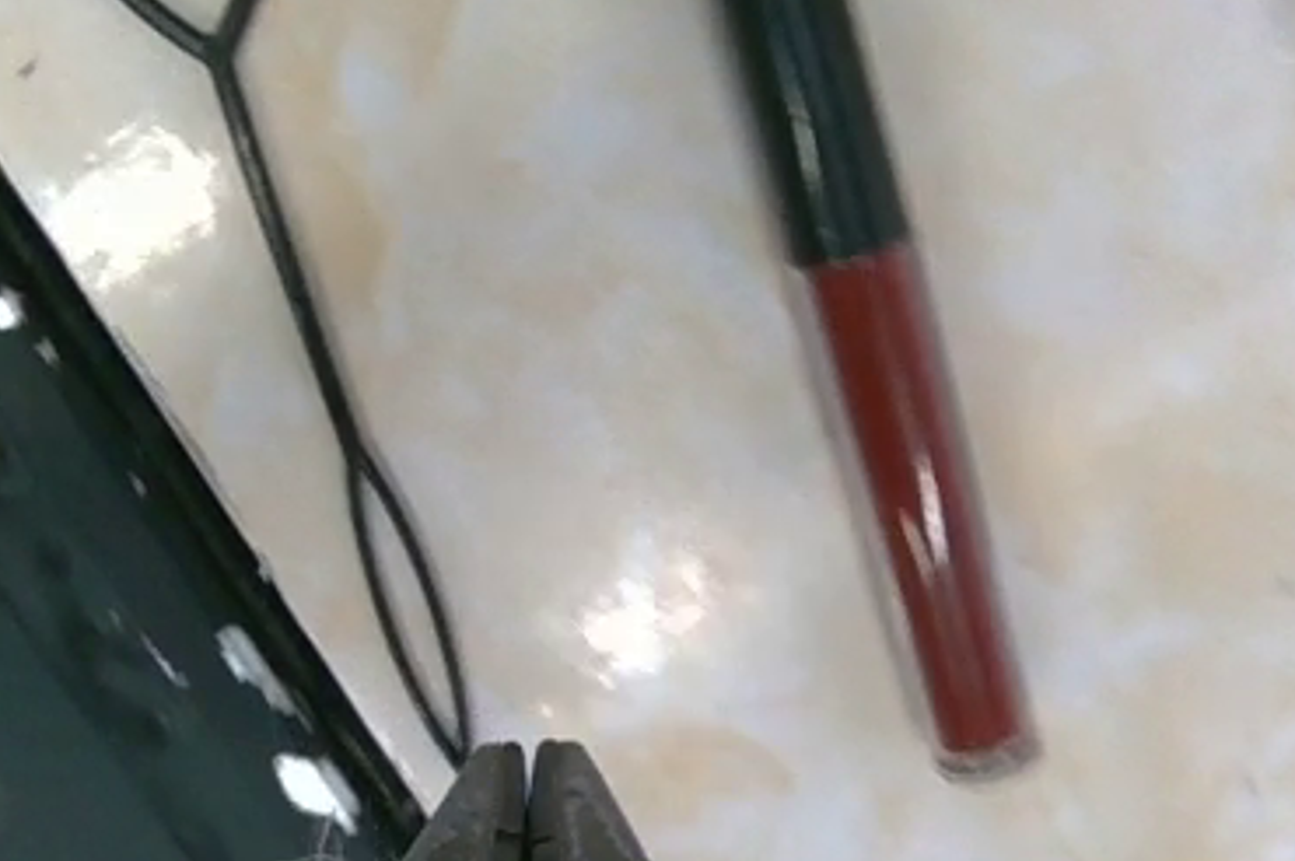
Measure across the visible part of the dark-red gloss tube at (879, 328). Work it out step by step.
True size ≈ 1.3 cm
Edge pixels: (814, 346), (933, 314)
Size in the image = √((933 - 814)² + (346 - 314)²) = 123 px
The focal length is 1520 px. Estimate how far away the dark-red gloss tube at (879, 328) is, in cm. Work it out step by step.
Distance = focal length × true size / size in the image = 1520 × 1.3 / 123 = 16.1 cm
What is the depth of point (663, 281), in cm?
16.8
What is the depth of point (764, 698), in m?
0.185
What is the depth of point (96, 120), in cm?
15.4
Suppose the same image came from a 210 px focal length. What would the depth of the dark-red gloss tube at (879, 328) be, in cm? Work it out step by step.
Distance = focal length × true size / size in the image = 210 × 1.3 / 123 = 2.2 cm
